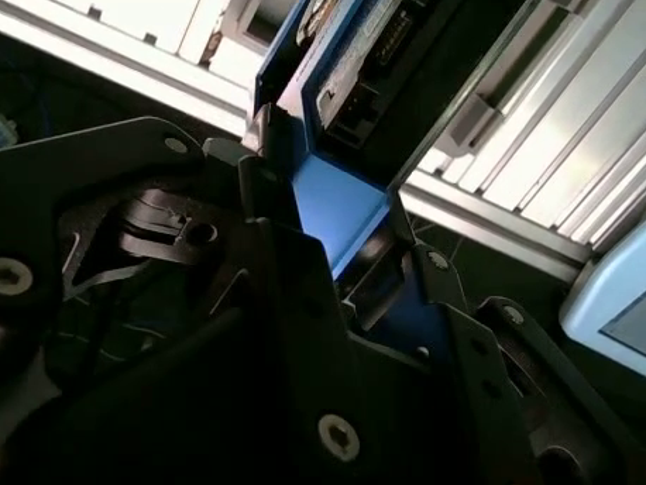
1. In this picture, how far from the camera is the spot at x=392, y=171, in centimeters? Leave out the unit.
13.1
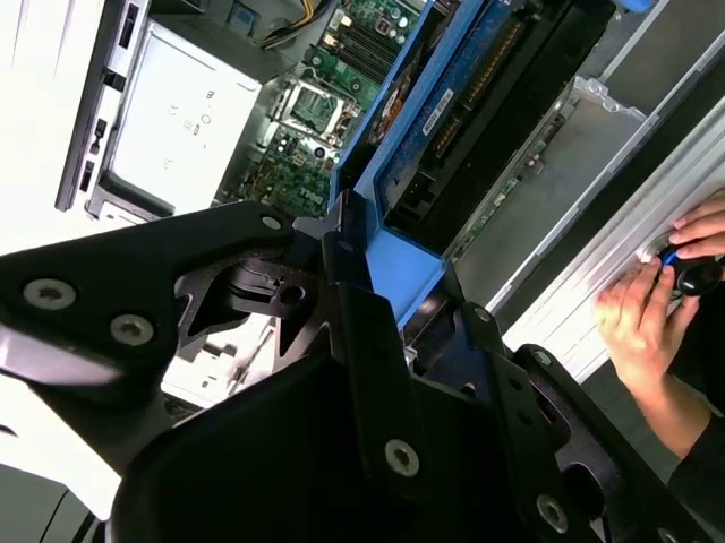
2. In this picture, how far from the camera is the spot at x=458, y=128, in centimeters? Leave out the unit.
13.2
